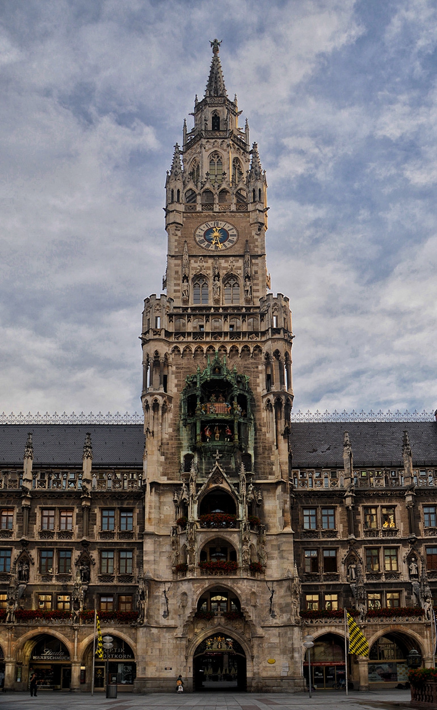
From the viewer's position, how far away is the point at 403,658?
6059 centimetres

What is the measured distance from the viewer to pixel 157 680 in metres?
55.8

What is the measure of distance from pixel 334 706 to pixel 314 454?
1168 inches

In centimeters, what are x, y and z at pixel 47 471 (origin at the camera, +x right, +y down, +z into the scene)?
(-1440, 981, 6450)

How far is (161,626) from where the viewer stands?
187 ft

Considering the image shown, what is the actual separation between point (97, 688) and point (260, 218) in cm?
4255

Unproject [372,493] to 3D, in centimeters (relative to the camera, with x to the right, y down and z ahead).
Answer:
(1287, 1154, 6400)

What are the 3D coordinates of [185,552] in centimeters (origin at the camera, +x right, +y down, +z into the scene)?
(-254, 1510, 5853)

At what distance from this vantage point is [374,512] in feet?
210

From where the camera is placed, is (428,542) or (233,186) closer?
(428,542)

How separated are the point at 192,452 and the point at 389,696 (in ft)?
75.2

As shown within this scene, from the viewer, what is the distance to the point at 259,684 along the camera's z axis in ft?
183

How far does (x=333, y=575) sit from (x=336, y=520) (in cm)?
445

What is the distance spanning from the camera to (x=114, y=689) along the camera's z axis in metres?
47.8

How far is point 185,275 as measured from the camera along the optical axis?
69.3 meters

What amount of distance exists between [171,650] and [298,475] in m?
17.5

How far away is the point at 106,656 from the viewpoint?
5456 centimetres

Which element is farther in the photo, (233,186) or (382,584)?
(233,186)

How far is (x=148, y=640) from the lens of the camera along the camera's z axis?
56.6 metres

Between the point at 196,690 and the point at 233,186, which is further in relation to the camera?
the point at 233,186

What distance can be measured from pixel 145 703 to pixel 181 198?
1796 inches
